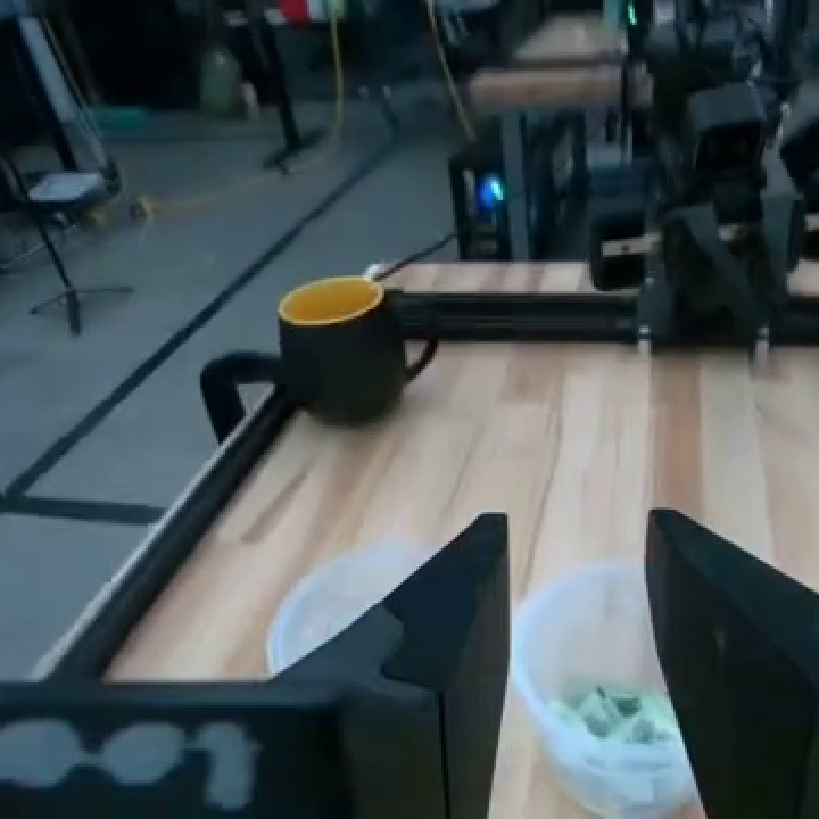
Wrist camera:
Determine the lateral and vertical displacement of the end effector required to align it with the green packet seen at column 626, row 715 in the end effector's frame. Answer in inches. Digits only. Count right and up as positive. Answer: [1.8, -8.8]
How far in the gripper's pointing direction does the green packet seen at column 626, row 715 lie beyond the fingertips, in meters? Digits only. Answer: 0.211
